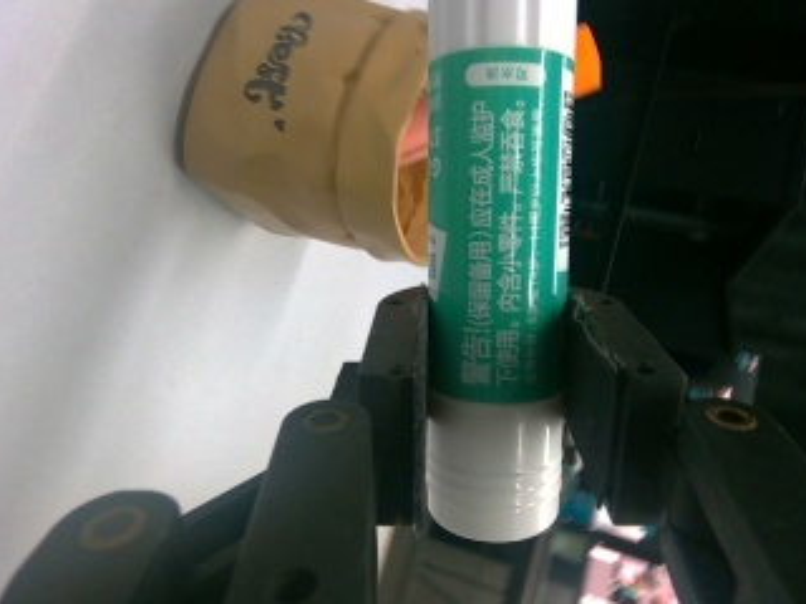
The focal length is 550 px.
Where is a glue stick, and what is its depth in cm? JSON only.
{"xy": [502, 41], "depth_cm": 8.0}
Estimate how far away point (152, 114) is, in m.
0.160
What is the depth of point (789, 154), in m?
1.586
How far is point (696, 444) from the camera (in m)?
0.064
